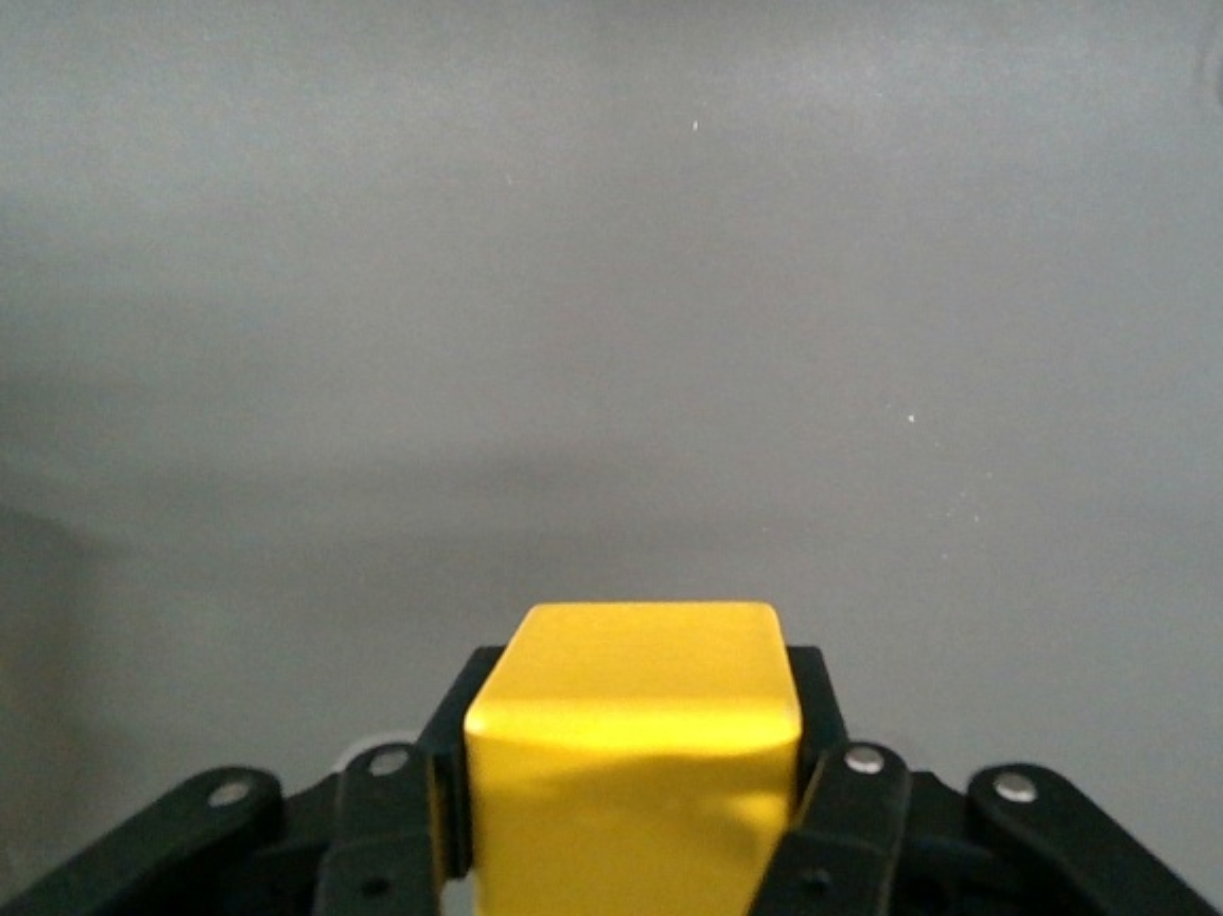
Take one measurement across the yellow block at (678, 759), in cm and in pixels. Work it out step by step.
Actual span ~ 4.6 cm
Endpoints: (469, 759), (793, 759)
Span in pixels = 793 - 469 = 324 px
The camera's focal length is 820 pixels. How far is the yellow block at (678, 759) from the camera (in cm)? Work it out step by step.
Distance from the camera = focal length * actual span / span in pixels = 820 * 4.6 / 324 = 11.6 cm
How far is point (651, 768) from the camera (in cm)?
11.4
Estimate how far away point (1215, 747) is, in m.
0.594
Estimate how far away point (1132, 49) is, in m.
0.488
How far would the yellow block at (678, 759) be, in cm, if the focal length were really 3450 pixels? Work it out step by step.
Distance from the camera = focal length * actual span / span in pixels = 3450 * 4.6 / 324 = 49.0 cm
